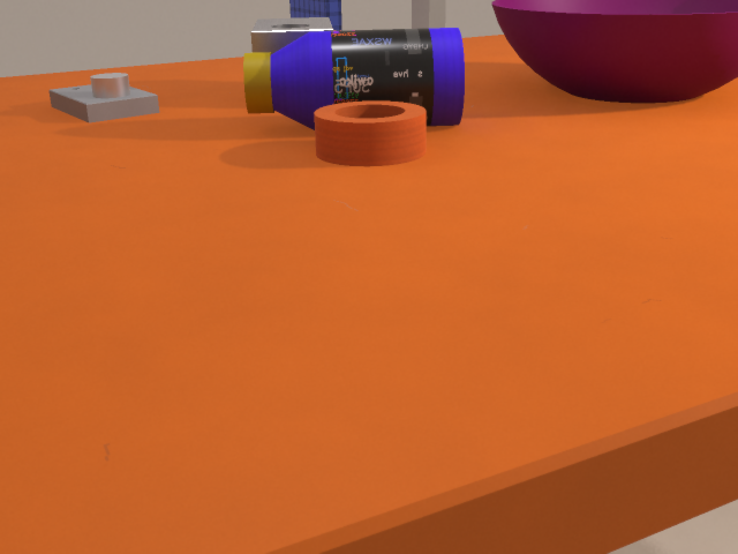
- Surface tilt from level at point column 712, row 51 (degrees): 59°
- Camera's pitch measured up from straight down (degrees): 68°
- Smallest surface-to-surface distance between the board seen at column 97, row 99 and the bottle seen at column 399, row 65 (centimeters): 7.3 centimeters
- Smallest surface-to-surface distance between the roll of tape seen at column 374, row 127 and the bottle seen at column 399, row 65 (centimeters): 0.5 centimeters
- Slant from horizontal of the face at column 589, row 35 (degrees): 64°
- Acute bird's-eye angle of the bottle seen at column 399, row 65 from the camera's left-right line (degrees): 3°
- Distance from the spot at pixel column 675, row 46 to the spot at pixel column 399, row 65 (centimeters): 14.5 centimeters
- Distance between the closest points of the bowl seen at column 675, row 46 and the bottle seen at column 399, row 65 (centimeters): 4.9 centimeters
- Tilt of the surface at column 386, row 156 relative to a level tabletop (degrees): 90°
